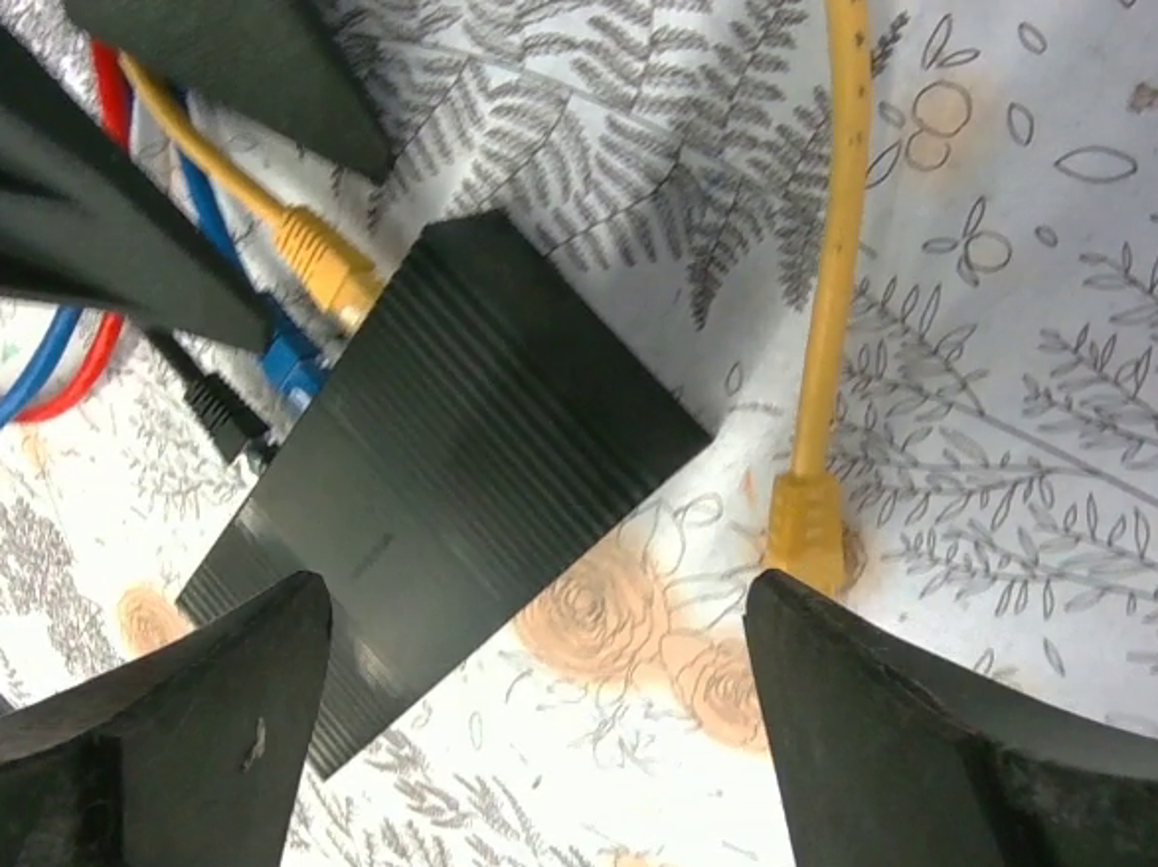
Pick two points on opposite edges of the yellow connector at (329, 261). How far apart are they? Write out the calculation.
Actual span ~ 1.4 cm
Edges: (306, 289), (347, 240)
Span in the image = sqrt((347 - 306)**2 + (289 - 240)**2) = 64 px
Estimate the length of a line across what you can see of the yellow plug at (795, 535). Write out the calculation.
Actual span ~ 1.4 cm
Edges: (769, 535), (842, 535)
Span in the image = 842 - 769 = 73 px
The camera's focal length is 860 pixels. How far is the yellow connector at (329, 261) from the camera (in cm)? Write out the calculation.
Distance from the camera = focal length * actual span / span in the image = 860 * 1.4 / 64 = 18.8 cm
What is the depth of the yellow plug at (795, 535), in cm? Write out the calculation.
Distance from the camera = focal length * actual span / span in the image = 860 * 1.4 / 73 = 16.5 cm
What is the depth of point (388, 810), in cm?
26.6
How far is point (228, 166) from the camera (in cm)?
19.6
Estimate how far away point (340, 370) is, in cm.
18.0
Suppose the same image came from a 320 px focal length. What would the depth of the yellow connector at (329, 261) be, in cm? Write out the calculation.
Distance from the camera = focal length * actual span / span in the image = 320 * 1.4 / 64 = 7.0 cm
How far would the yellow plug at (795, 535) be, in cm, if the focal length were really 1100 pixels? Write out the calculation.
Distance from the camera = focal length * actual span / span in the image = 1100 * 1.4 / 73 = 21.1 cm
